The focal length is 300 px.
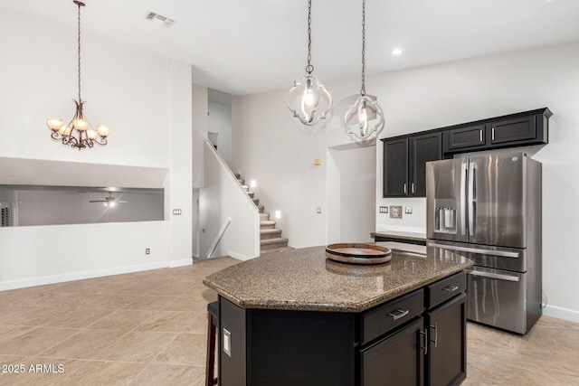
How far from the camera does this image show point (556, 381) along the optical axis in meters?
2.16

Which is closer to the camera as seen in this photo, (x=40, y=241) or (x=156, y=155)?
(x=40, y=241)

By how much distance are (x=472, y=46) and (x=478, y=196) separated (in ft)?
6.50

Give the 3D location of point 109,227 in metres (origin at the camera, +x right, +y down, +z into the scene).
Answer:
(-2.81, 0.54, 4.65)

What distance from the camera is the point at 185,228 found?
17.5ft

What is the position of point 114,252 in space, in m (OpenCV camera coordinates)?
(-2.76, 0.94, 4.69)

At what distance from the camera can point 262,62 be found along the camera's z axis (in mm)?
5020

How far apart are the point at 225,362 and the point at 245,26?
151 inches

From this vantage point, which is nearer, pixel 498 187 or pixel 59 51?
pixel 498 187

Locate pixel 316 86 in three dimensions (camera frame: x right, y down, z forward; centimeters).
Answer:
(21, -84, 233)

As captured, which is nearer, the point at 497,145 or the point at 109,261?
the point at 497,145

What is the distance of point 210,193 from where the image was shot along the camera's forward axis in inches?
268

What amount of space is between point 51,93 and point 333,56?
13.3ft

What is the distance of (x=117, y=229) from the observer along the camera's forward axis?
4.71 meters

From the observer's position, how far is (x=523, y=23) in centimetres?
309

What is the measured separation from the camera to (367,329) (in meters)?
1.31

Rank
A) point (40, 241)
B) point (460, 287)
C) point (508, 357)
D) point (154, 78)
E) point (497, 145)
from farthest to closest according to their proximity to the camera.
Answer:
point (154, 78), point (40, 241), point (497, 145), point (508, 357), point (460, 287)

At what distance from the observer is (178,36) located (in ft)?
13.9

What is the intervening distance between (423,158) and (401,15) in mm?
1768

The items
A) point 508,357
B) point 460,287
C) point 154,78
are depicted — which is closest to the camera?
point 460,287

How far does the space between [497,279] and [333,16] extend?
3374 millimetres

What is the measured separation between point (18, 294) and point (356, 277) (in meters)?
4.45

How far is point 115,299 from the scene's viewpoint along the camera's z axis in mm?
3611
